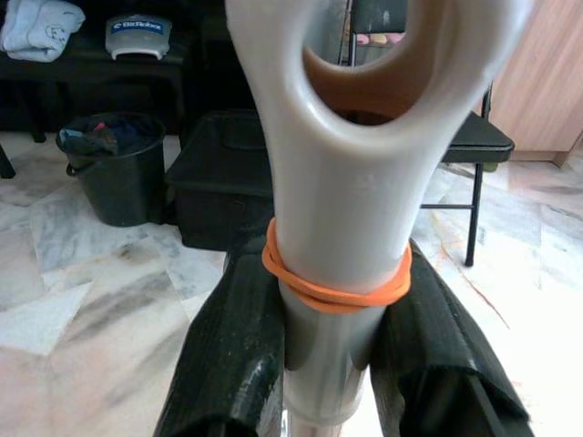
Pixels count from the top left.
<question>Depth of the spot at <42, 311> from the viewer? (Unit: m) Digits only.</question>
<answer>0.926</answer>
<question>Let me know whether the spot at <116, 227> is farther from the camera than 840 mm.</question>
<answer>yes</answer>
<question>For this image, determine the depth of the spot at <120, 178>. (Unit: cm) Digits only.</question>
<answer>104.9</answer>
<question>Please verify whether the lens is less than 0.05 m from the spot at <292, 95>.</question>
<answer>no</answer>
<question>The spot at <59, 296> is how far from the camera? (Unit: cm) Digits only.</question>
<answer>96.0</answer>
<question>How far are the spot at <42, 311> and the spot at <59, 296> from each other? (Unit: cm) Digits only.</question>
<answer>5.1</answer>
